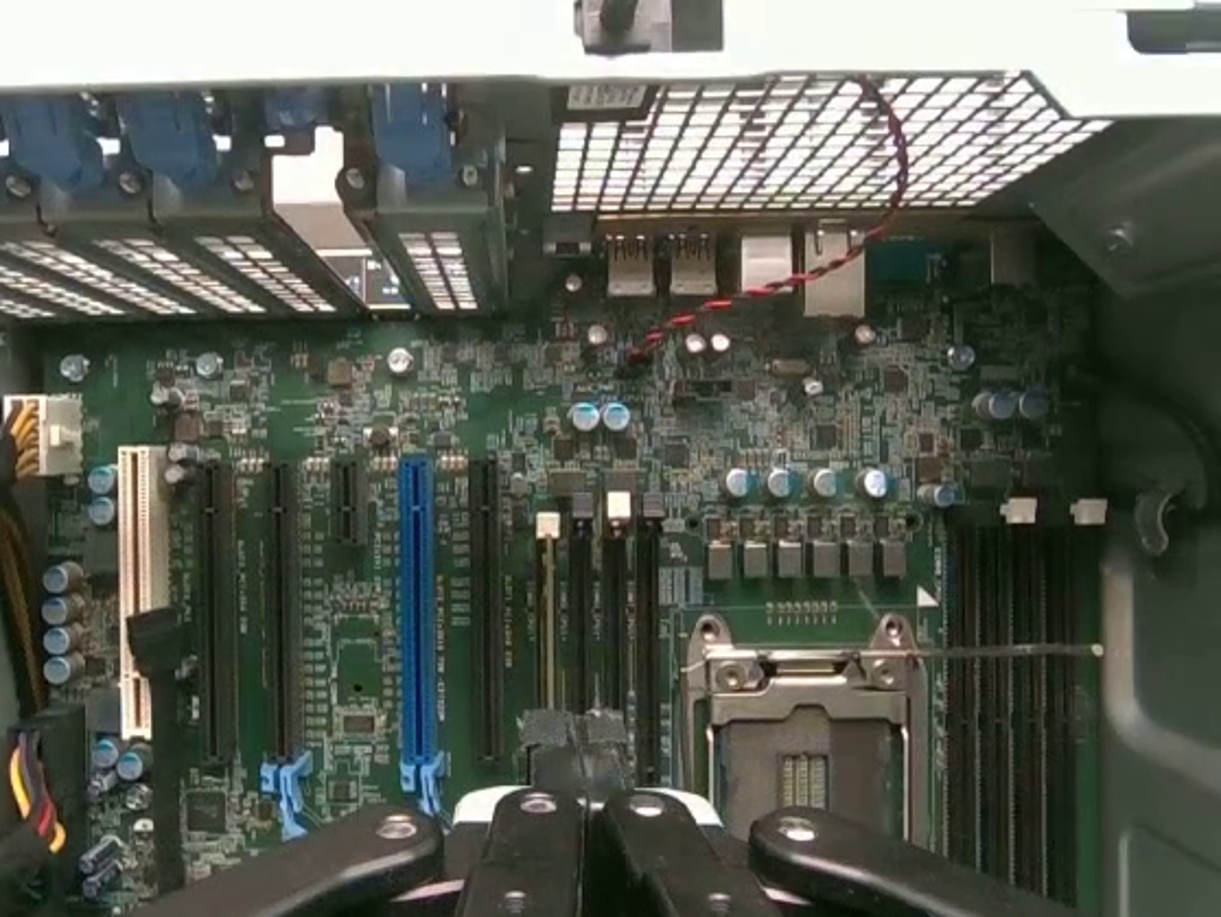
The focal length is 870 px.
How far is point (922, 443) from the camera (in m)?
0.264
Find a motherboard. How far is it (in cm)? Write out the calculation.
Location: (791, 541)
Opposite edges: (46, 582), (1088, 573)
Apparent size = √((1088 − 46)² + (582 − 573)²) = 1042 px
Real size ≈ 31.8 cm
Depth = focal length × real size ÷ apparent size = 870 × 31.8 ÷ 1042 = 26.6 cm
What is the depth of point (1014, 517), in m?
0.244
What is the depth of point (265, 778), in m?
0.253
